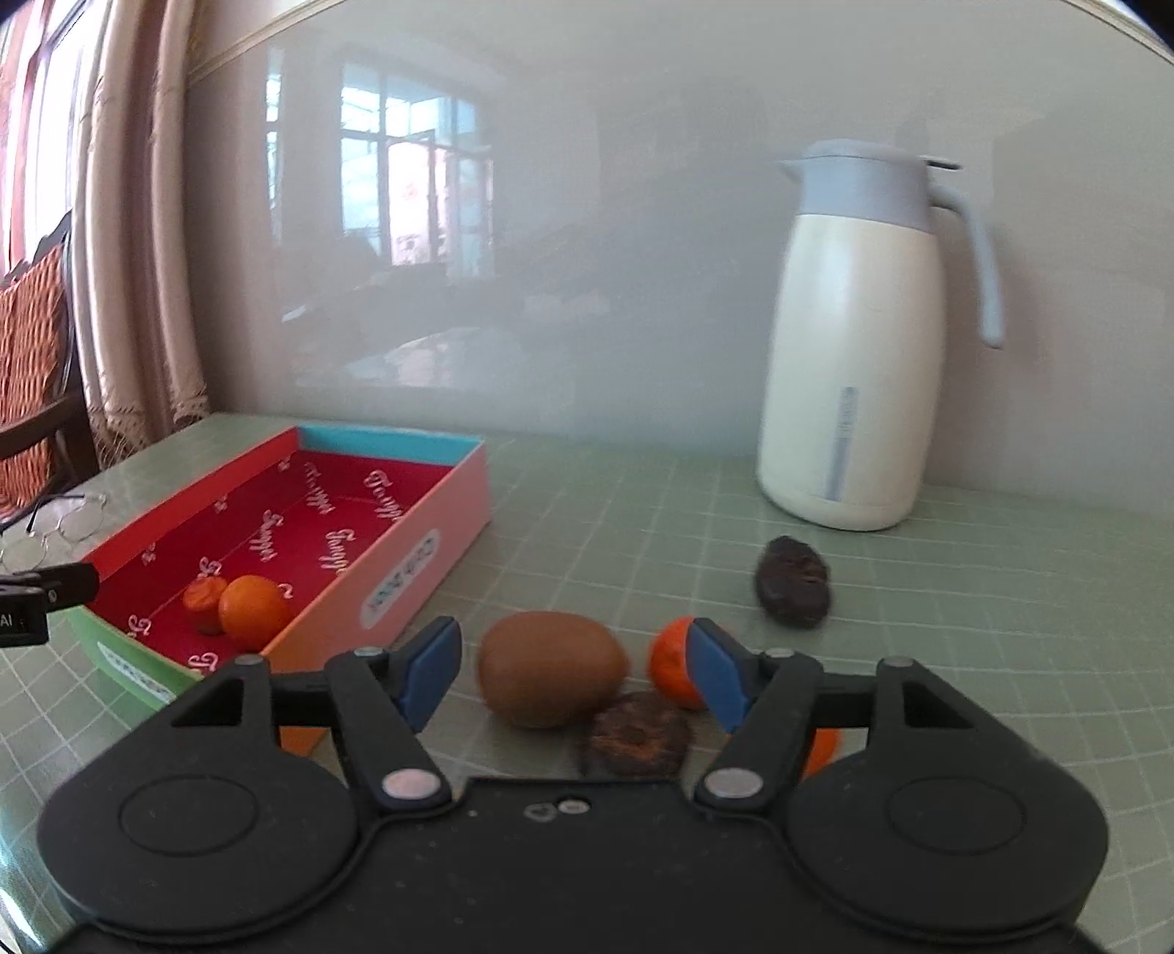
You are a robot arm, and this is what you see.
sensor-to-white thermos jug near <855, 346> distance ... 305 mm
width across the brown kiwi near <555, 668> ... 62 mm
the brown kiwi near <555, 668> depth estimate ... 203 mm
the dark wrinkled fruit near <637, 736> distance from lens ... 182 mm
